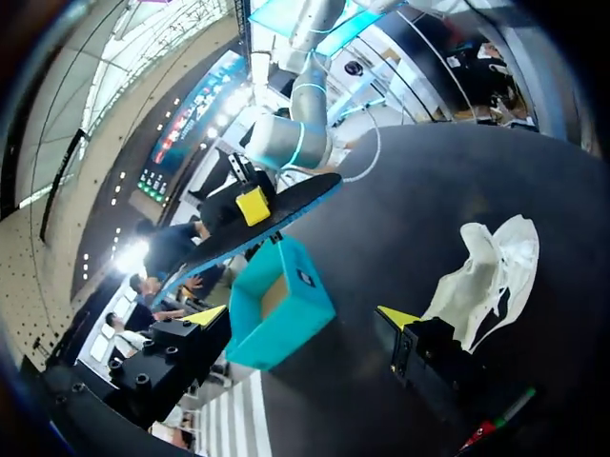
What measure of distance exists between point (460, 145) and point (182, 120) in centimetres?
724.7

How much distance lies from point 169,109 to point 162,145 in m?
1.284

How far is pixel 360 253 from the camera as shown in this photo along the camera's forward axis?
0.502 meters

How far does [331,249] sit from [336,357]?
0.332 metres

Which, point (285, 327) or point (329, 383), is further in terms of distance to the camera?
point (285, 327)

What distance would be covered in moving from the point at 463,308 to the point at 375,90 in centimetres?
449.8

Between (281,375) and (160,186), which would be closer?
(281,375)

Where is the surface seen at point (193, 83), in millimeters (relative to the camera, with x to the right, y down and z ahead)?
(-3500, -4817, 4406)

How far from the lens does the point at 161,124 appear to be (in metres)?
4.732

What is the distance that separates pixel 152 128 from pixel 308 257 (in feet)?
23.785

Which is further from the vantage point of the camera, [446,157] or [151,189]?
[151,189]

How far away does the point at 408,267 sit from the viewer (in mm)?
361

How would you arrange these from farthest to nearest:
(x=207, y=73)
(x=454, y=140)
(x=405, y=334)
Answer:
1. (x=207, y=73)
2. (x=454, y=140)
3. (x=405, y=334)

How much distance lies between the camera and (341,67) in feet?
9.969

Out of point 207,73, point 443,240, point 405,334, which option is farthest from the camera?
point 207,73

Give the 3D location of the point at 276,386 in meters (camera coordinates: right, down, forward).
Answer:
(-0.071, 0.413, 0.427)

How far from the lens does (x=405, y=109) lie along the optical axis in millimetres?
1188

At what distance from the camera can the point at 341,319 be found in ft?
1.393

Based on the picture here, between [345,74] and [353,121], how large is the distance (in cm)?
111.7

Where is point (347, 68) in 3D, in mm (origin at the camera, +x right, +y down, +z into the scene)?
(794, -2963, 2648)

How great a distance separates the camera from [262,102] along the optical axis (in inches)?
224.92

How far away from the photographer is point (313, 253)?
2.277 feet

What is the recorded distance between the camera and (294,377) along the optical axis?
40.8 cm
